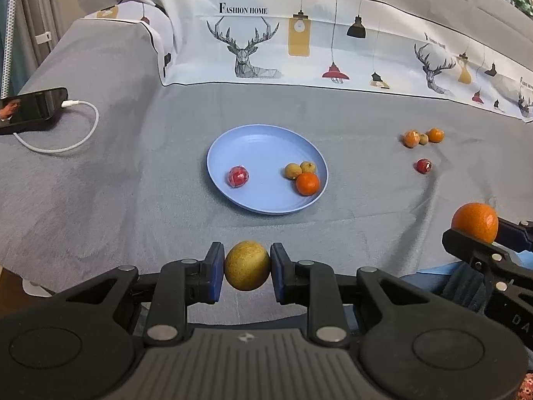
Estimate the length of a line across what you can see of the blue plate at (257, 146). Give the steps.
Real size ≈ 20.5 cm
Edge pixels: (208, 152), (326, 187)
Size in the image = √((326 - 208)² + (187 - 152)²) = 123 px
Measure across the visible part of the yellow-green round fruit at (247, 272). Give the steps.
Real size ≈ 2.4 cm
Edge pixels: (247, 240), (247, 291)
Size in the image = 291 - 240 = 51 px
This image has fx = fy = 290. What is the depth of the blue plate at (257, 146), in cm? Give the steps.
Distance = focal length · real size / size in the image = 290 · 20.5 / 123 = 48.3 cm
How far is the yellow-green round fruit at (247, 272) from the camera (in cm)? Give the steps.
Distance = focal length · real size / size in the image = 290 · 2.4 / 51 = 13.6 cm
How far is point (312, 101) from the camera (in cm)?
66.1
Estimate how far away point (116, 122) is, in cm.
39.0
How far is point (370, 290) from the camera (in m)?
0.08
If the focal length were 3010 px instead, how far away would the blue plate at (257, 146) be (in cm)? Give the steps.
Distance = focal length · real size / size in the image = 3010 · 20.5 / 123 = 501.7 cm
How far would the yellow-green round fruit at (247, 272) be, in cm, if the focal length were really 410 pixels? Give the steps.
Distance = focal length · real size / size in the image = 410 · 2.4 / 51 = 19.3 cm
